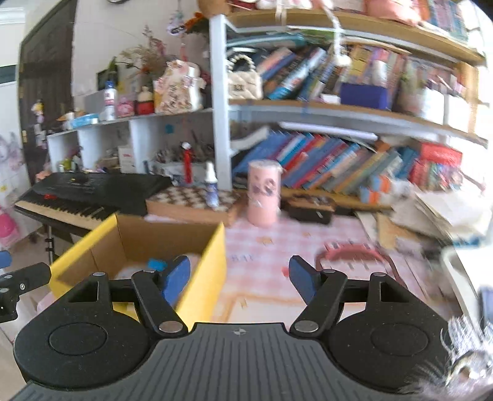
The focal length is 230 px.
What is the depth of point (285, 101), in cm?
58.2
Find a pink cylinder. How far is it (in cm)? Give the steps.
Position in the image: (264, 173)
Opposite edges: (248, 192), (279, 194)
Apparent size = √((279 − 248)² + (194 − 192)²) = 31 px
True size ≈ 8.0 cm
Distance from the camera = focal length × true size / apparent size = 230 × 8.0 / 31 = 59.4 cm
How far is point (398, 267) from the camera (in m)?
0.40
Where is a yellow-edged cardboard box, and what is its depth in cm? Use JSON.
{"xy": [122, 241], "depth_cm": 43.6}
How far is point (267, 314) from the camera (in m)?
0.33
